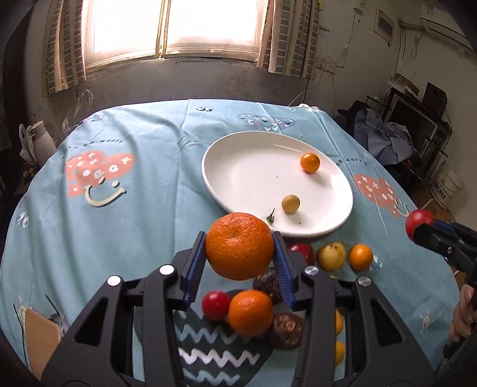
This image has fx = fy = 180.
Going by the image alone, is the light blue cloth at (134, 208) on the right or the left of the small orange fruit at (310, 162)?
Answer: left
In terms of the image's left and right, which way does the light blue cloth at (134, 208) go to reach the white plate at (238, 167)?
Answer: right
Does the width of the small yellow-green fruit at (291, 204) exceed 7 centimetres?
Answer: nope
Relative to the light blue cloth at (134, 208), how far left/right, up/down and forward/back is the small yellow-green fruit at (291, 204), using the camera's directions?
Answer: right 21.9 centimetres, up 0.6 centimetres, forward 2.4 centimetres
